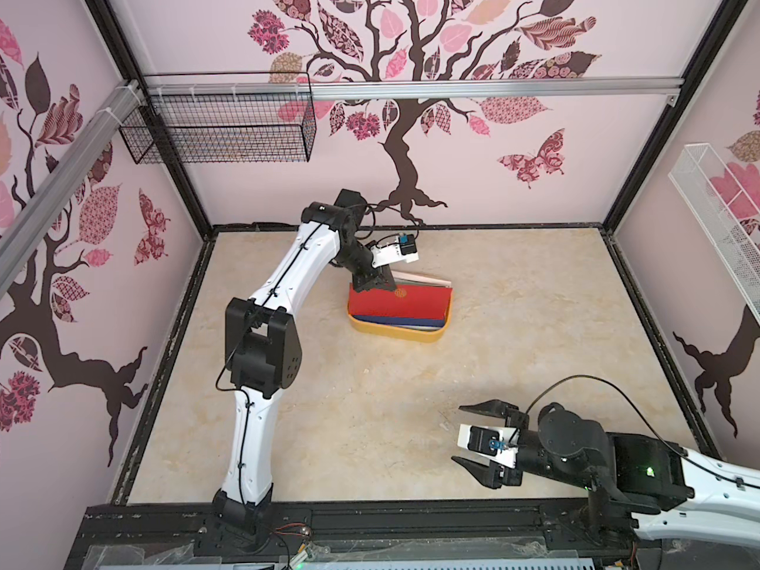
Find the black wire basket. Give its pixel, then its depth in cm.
(155, 132), 100.1 cm
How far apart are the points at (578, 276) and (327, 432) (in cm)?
75.5
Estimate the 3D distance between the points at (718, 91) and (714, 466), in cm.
79.1
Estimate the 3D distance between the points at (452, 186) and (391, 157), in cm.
19.7
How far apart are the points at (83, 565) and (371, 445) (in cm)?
52.5
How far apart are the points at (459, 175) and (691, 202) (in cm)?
53.1
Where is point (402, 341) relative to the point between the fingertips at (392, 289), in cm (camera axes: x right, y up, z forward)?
2.6, -12.6, 8.2
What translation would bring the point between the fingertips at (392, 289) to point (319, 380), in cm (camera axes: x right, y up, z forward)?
-16.2, -20.4, 3.9
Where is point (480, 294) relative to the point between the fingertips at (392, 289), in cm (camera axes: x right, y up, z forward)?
22.9, -2.2, 17.8
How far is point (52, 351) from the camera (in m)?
0.719
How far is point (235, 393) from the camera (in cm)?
60.7
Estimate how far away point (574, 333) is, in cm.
101.8
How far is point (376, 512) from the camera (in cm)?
78.4
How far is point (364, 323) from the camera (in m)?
0.971
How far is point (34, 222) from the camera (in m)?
0.638
